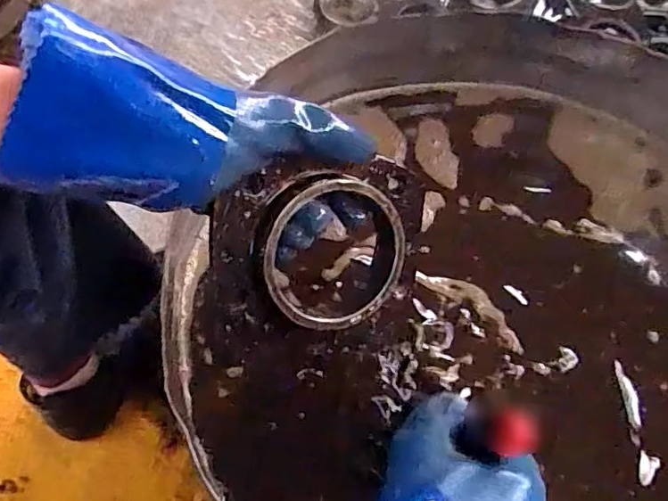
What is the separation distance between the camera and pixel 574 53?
0.542 meters

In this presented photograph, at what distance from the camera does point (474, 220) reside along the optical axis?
52.5 centimetres

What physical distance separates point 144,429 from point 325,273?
35.7cm

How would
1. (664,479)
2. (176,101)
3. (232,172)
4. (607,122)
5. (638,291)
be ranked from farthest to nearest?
(607,122) > (638,291) > (664,479) > (232,172) > (176,101)

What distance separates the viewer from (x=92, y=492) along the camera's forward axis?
658mm

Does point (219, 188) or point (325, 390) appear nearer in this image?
point (219, 188)

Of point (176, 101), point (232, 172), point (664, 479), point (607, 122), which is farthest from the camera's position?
point (607, 122)

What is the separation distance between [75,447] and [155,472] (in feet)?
0.325

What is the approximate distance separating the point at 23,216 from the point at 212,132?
14.0cm

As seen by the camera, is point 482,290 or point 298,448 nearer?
point 298,448

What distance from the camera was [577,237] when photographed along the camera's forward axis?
517 millimetres

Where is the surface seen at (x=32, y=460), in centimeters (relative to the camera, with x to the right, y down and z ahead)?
(-34.8, 24.3, 66.7)

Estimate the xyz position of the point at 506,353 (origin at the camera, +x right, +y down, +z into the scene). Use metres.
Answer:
(0.139, 0.083, 0.466)

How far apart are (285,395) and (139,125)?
0.762 ft

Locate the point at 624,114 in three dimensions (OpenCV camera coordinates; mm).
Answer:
(289, -135, 575)

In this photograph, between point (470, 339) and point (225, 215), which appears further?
point (470, 339)

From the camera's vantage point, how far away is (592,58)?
540mm

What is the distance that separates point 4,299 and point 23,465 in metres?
0.379

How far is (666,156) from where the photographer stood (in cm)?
56.5

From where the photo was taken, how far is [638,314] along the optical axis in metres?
0.488

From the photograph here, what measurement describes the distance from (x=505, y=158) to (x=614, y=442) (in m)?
0.267

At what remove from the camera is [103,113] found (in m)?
0.285

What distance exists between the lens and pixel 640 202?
545 millimetres
